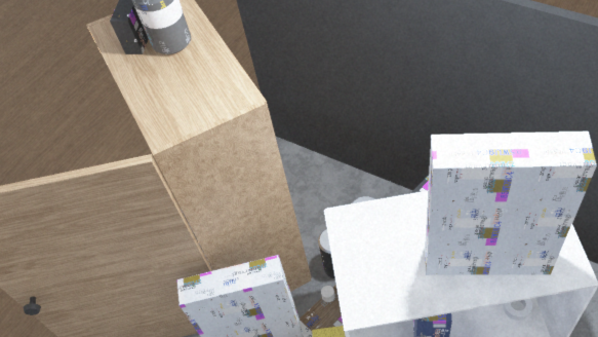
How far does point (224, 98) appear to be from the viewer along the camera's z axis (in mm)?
949

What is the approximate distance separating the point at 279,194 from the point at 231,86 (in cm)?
23.0

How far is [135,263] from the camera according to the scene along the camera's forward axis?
1.084 metres

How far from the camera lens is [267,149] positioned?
1.002 m

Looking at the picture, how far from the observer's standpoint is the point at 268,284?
1.073 m

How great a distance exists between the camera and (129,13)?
3.252 ft

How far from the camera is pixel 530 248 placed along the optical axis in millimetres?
911

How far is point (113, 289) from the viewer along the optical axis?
3.727ft

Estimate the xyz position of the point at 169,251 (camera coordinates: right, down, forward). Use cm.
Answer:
(-22.1, 14.3, 107.2)

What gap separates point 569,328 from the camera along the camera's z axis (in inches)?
42.97

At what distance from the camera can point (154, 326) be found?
127.3 cm

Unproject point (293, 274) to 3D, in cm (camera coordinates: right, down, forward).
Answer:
(-1.1, 22.9, 131.8)

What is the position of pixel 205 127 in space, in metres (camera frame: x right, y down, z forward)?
(-0.135, -0.059, 0.915)
